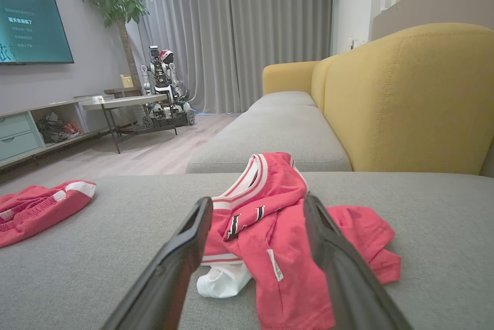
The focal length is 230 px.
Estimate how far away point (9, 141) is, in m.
1.68
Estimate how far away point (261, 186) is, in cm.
34.1
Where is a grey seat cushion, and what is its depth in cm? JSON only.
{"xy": [51, 282], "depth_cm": 27.8}
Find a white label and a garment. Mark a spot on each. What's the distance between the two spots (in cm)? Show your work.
White label: at (271, 252), depth ≈ 20.8 cm
Garment: at (29, 211), depth ≈ 38.3 cm
Difference in the image plane ≈ 41.1 cm
Depth difference = 38.3 - 20.8 = 17.5 cm
Distance = sqrt(difference in the image plane^2 + depth difference^2) = sqrt(41.1^2 + 17.5^2) = 44.7 cm
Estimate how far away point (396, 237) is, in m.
0.29
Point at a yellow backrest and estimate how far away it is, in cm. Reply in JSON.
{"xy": [417, 85], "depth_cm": 51.2}
